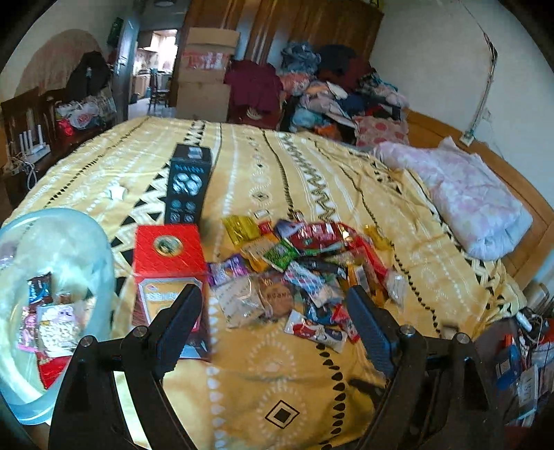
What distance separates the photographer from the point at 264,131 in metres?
1.20

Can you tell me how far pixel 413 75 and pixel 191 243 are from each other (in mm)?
1981

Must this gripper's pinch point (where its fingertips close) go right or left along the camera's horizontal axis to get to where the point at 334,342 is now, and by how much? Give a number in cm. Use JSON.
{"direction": "right", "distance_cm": 10.1}

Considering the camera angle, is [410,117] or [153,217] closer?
[153,217]

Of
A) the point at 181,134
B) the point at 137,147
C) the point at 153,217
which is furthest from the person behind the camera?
the point at 181,134

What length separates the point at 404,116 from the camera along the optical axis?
1.26 metres

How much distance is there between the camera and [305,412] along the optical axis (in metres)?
0.22

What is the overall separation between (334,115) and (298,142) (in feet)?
1.91

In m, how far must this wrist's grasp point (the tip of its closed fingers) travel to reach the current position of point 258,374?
0.21

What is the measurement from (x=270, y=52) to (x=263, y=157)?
4.980ft

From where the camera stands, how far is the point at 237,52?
4.815ft

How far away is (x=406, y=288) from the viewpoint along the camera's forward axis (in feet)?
1.44

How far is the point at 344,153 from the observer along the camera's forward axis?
1.13m

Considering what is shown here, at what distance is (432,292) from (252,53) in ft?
7.30

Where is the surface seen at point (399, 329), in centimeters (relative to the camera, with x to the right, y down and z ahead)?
(5.0, 3.9, 6.9)

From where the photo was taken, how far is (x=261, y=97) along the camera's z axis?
4.617 feet

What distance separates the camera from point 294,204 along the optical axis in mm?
650

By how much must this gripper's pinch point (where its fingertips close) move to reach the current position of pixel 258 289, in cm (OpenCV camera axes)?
(-3.0, 6.4, 21.9)

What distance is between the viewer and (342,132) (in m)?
1.47

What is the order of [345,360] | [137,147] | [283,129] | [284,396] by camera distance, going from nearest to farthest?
[284,396], [345,360], [137,147], [283,129]

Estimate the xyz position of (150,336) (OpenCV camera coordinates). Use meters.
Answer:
(-0.049, 0.041, 0.065)

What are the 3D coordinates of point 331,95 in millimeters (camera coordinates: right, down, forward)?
(457, -1124, 1460)

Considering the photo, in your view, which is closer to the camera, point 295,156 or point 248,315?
point 248,315

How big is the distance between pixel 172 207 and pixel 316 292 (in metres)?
0.31

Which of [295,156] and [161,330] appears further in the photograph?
[295,156]

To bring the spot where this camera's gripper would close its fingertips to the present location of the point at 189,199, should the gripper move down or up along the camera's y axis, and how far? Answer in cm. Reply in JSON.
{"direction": "up", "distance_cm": 9.3}

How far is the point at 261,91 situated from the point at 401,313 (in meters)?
1.65
